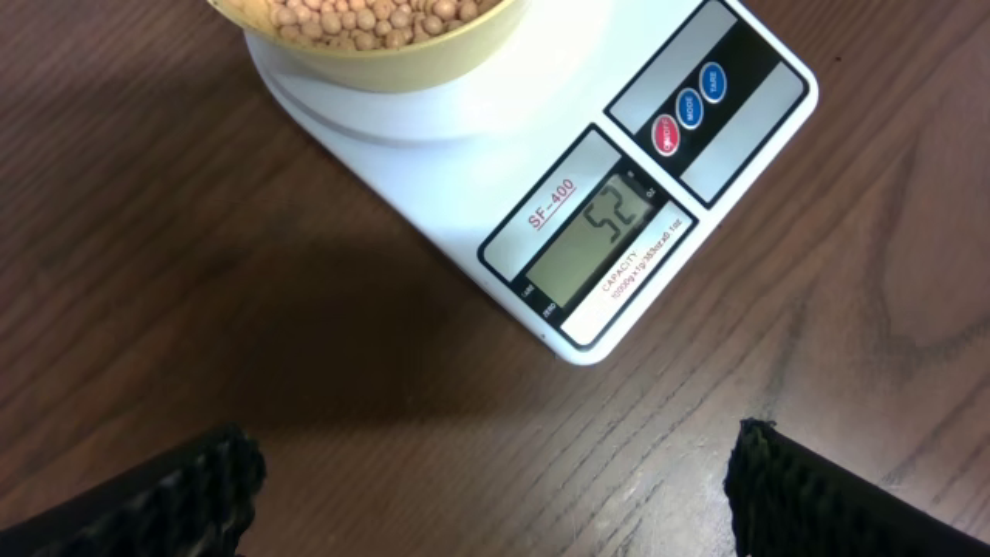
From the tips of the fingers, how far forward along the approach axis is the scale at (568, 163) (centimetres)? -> 11.6 centimetres
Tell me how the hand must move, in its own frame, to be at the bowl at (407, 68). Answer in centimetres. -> Left 2.7 centimetres, up 6.3 centimetres, forward 9.1 centimetres
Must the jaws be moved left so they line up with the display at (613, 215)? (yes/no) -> No
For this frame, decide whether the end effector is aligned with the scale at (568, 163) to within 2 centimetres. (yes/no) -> No
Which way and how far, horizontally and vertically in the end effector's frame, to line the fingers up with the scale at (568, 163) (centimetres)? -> Right 2.6 centimetres, up 2.8 centimetres
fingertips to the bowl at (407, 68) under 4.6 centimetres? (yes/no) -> No
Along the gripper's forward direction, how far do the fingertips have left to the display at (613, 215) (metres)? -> 0.108 metres
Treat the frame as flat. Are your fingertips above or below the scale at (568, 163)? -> Below
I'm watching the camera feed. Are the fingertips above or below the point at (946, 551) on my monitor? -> Above
